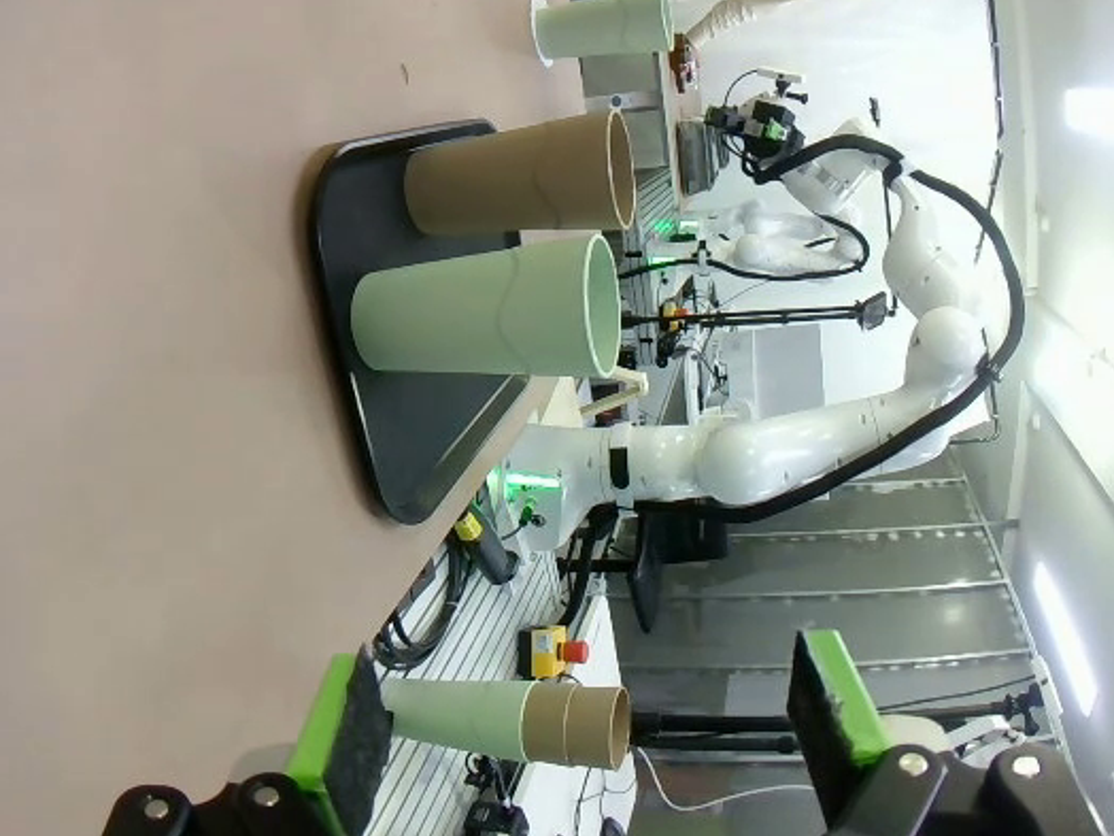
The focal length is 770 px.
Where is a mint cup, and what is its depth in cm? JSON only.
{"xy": [534, 307], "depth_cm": 41.6}
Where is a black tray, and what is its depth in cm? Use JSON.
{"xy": [422, 424], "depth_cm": 59.8}
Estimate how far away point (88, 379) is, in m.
0.268
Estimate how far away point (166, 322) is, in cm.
31.7
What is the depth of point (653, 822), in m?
2.841
